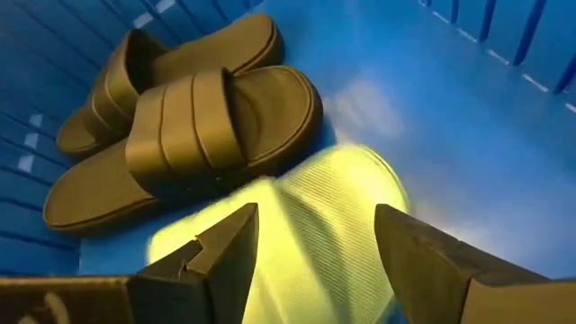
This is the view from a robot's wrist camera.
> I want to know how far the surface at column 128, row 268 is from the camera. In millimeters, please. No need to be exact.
243
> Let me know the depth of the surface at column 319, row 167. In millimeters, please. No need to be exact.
176
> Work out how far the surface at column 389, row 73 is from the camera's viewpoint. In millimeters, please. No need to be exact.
235
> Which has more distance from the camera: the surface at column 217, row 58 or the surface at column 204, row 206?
surface at column 217, row 58
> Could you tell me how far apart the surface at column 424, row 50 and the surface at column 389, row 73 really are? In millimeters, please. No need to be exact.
33
